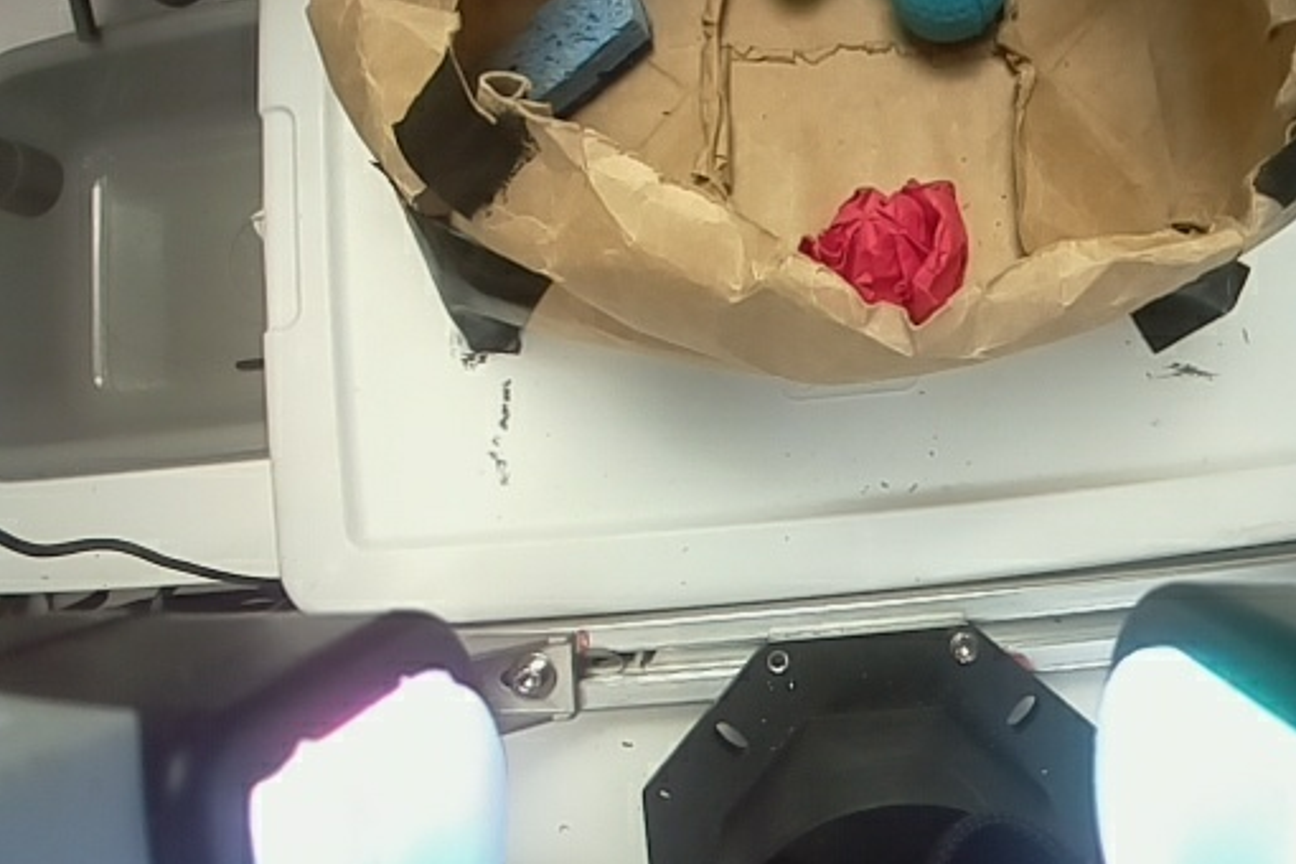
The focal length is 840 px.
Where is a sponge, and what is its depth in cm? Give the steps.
Location: (575, 34)
Edges: (545, 3), (615, 73)
Apparent size = sqrt((615 - 545)**2 + (73 - 3)**2) = 99 px
True size ~ 3.3 cm
Distance = focal length * true size / apparent size = 840 * 3.3 / 99 = 28.0 cm
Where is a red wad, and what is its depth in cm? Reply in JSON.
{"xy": [893, 245], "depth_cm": 25.2}
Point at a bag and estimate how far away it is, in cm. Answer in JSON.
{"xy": [634, 255], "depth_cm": 17.5}
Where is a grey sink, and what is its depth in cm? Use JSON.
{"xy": [110, 255], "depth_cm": 33.5}
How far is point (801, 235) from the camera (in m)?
0.296
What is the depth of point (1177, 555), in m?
0.287
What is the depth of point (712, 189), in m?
0.295
